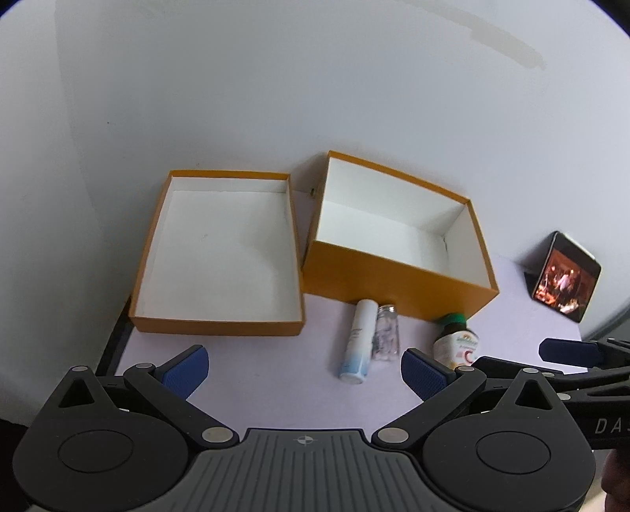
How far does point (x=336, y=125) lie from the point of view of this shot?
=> around 50.1 cm
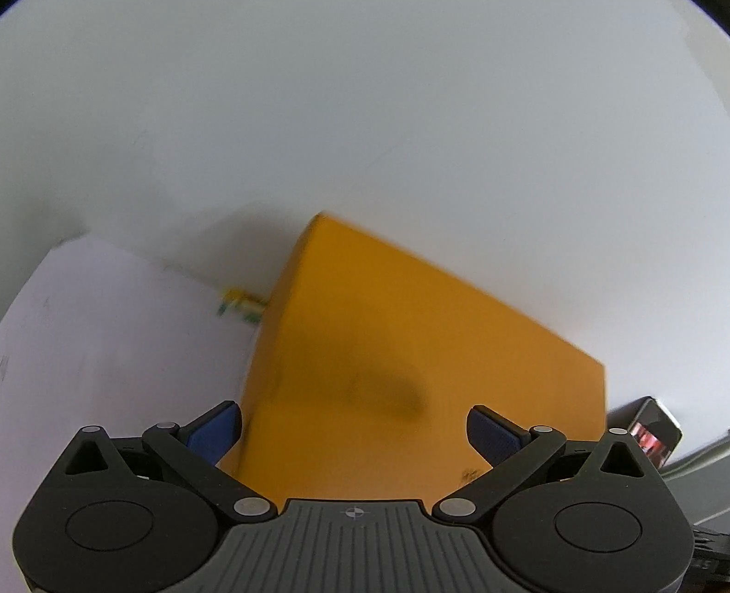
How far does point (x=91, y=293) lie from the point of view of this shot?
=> around 27.0 cm
